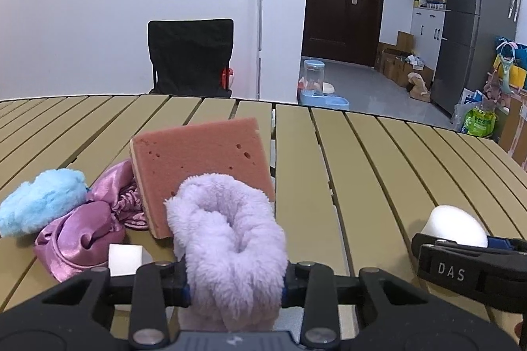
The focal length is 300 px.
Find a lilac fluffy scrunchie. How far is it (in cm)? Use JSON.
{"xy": [230, 231], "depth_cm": 12.5}
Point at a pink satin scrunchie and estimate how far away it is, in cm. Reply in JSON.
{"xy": [80, 239], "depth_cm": 15.7}
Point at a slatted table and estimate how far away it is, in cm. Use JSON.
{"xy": [376, 172], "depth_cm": 31.0}
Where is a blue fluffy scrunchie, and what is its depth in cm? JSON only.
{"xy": [40, 201], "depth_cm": 17.3}
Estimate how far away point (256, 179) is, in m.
0.222
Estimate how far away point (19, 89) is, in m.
1.774
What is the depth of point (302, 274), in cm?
10.2
